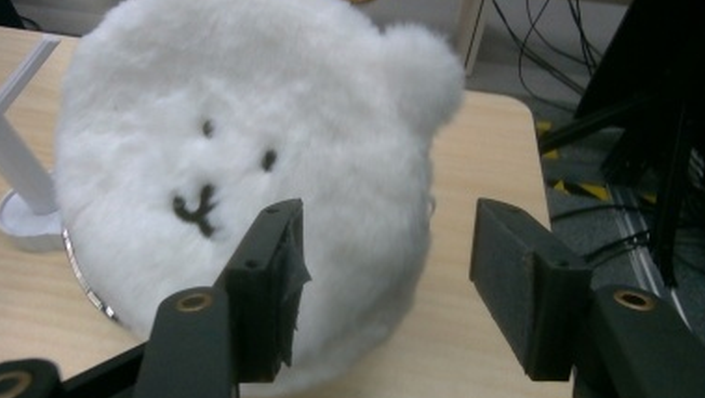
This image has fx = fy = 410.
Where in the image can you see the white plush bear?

[239, 166]

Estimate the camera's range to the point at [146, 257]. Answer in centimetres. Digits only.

13.1

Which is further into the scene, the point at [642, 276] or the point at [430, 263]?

point at [642, 276]

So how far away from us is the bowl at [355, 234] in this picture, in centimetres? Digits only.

Bowl not found

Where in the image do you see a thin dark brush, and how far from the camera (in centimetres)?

Not found

